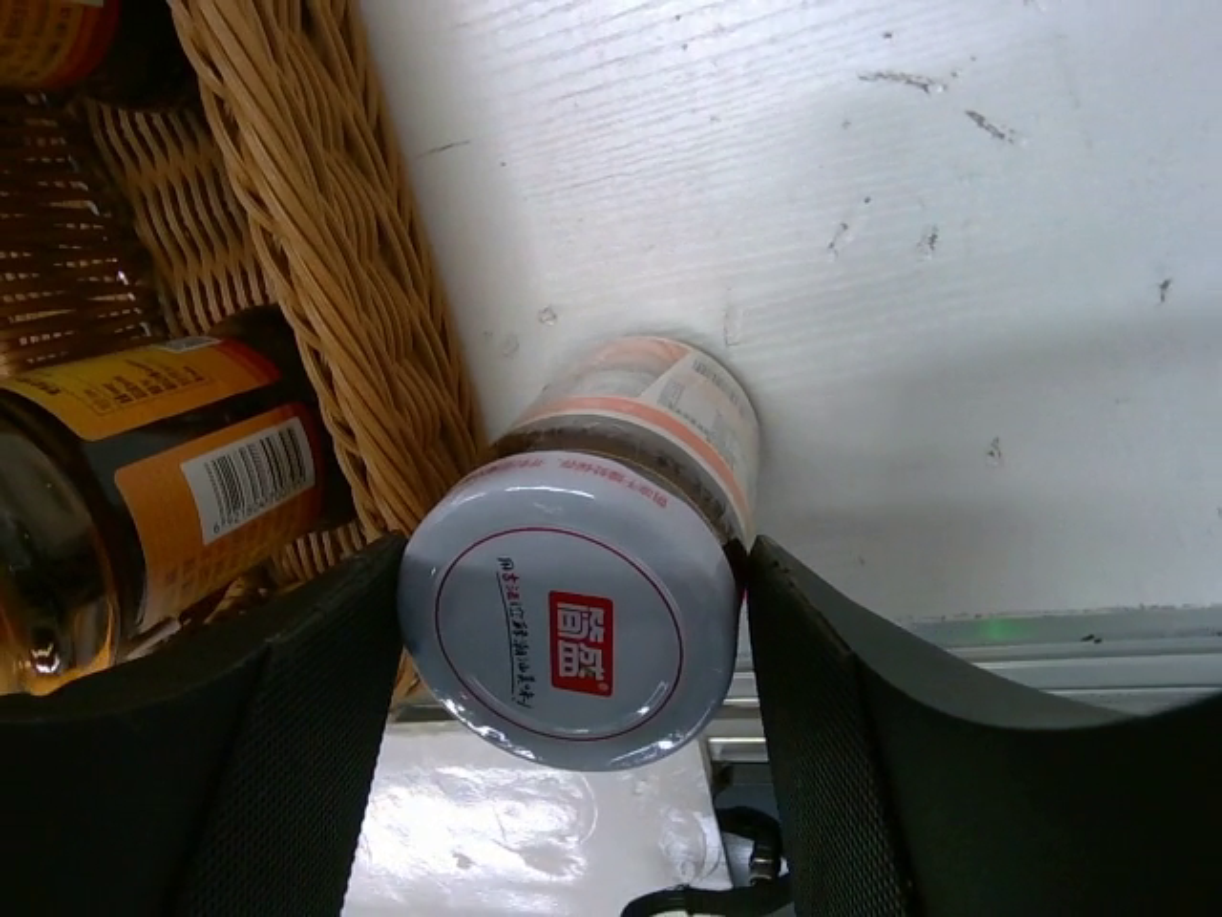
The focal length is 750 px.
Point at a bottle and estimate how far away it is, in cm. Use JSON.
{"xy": [163, 467], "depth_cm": 14.9}
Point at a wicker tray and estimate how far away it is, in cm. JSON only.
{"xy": [270, 195], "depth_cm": 15.1}
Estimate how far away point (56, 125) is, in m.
0.21
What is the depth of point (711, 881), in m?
0.27
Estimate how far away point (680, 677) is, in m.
0.12
